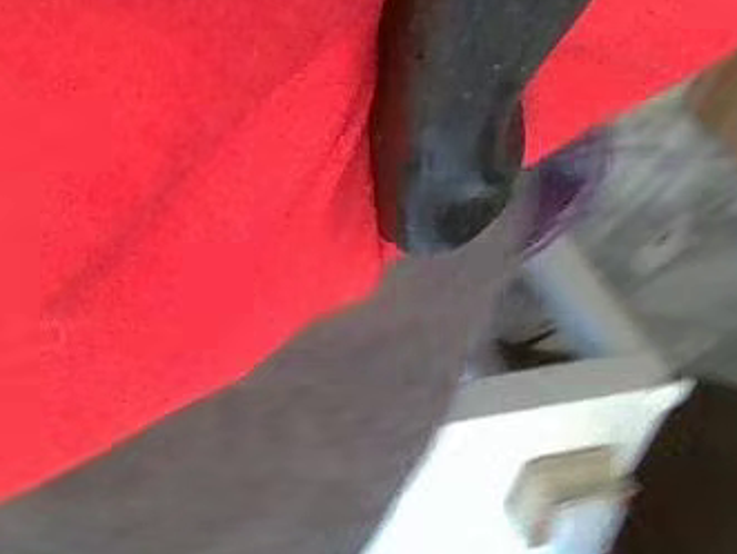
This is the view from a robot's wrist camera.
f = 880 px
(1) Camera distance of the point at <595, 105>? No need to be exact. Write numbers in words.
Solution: Ten centimetres
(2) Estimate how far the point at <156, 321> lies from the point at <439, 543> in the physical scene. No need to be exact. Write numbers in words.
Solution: One hundred two centimetres
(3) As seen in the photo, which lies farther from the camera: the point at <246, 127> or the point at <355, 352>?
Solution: The point at <355, 352>
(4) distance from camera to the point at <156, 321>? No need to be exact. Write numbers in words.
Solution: Eight centimetres
